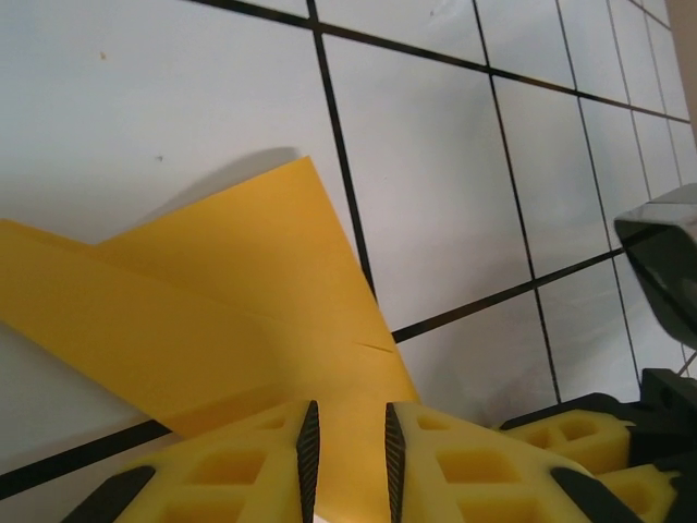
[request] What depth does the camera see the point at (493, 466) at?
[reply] About 6.9 cm from the camera.
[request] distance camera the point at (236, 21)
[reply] Approximately 11.5 cm.
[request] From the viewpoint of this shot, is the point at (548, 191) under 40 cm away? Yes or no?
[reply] Yes
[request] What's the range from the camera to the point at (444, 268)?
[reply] 15.6 cm from the camera.
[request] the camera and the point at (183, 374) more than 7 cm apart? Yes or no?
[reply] Yes
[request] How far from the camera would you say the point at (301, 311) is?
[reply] Its depth is about 11.4 cm.
